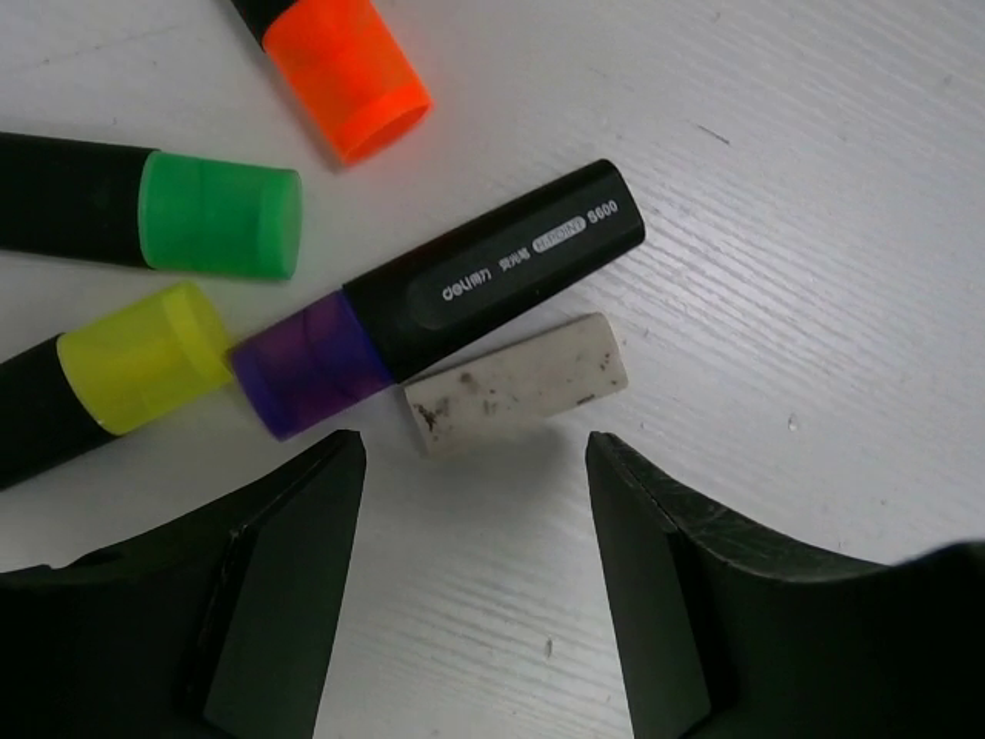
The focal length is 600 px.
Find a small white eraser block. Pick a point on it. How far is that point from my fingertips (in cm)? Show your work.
Where the fingertips would meet: pixel (473, 444), depth ≈ 14.9 cm
Small white eraser block: pixel (565, 368), depth ≈ 15.3 cm
Forward = object depth − fingertip depth = 15.3 − 14.9 = 0.4 cm
Right of the fingertips ≈ 2.3 cm
Down from the fingertips ≈ -1.9 cm
Straight-line distance = √(forward² + right² + down²) = √(0.4² + 2.3² + (-1.9)²) = 3.0 cm
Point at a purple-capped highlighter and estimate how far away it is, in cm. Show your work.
Location: (422, 307)
Edges: (248, 398), (632, 200)
Apparent size = √((632 − 248)² + (398 − 200)²) = 432 px
Physical size ≈ 10.4 cm
Distance from the camera = focal length × physical size ÷ apparent size = 600 × 10.4 ÷ 432 = 14.4 cm
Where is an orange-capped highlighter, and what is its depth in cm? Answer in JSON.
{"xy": [333, 50], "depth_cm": 13.4}
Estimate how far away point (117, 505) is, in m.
0.154
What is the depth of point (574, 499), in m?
0.166
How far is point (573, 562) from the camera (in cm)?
16.8
